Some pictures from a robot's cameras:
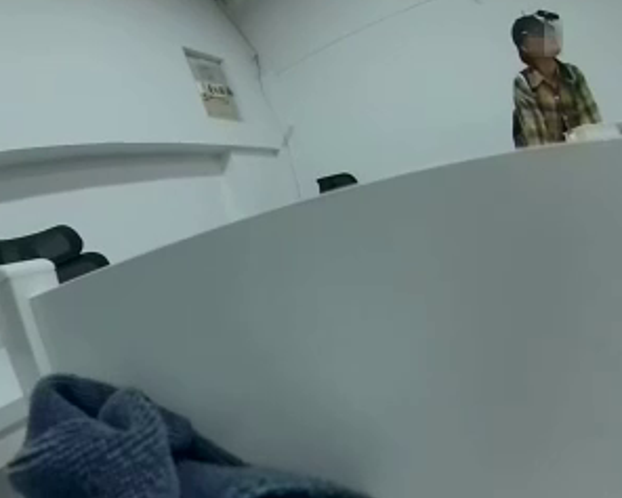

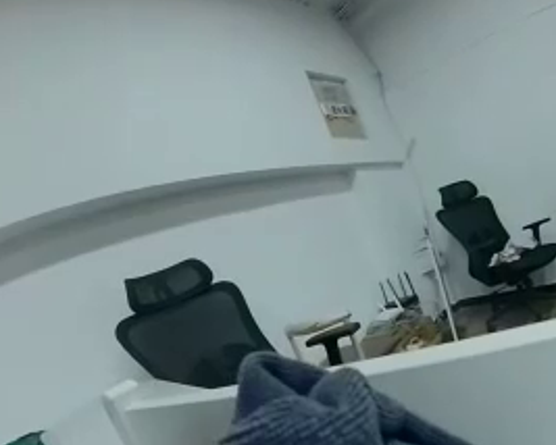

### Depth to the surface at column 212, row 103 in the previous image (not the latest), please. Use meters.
2.16

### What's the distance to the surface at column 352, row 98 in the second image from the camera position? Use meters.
2.57

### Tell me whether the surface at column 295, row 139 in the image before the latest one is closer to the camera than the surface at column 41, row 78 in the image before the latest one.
no

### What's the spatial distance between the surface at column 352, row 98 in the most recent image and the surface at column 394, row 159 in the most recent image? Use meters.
0.59

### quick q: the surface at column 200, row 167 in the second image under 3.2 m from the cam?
yes

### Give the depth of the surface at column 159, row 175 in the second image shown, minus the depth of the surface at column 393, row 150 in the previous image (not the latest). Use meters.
-1.02

